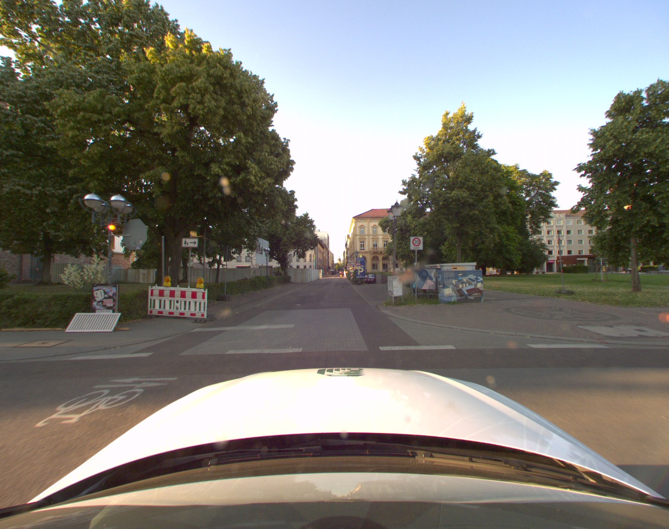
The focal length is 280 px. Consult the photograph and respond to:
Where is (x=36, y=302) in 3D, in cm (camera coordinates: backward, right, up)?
(-810, -851, -107)

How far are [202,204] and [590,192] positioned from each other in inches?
765

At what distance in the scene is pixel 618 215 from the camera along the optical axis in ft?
46.0

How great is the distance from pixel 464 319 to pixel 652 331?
4100mm

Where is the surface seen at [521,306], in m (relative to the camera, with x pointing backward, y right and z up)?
(-10.83, 7.19, -1.61)

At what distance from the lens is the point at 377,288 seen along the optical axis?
2673cm

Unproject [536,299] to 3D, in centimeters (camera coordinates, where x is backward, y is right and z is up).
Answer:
(-1298, 935, -158)

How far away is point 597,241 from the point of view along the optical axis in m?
14.9

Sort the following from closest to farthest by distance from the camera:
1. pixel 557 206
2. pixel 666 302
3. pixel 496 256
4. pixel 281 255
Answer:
pixel 666 302, pixel 496 256, pixel 281 255, pixel 557 206

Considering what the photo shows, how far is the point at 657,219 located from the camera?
11.5 metres

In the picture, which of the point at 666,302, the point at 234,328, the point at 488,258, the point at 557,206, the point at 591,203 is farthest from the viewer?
the point at 557,206

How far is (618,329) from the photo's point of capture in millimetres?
6967

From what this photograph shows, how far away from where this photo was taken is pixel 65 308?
8.31 m

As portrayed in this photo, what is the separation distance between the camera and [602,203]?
40.3ft

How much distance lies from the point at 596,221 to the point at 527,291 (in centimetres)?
499

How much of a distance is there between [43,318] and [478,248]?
32576 mm

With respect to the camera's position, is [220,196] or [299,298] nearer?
[220,196]

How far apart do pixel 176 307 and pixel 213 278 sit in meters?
29.1

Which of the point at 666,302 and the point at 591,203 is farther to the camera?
the point at 591,203

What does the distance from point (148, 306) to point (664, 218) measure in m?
20.5

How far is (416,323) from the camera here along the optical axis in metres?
8.55

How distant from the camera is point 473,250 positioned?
106 feet

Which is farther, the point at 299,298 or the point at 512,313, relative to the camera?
the point at 299,298
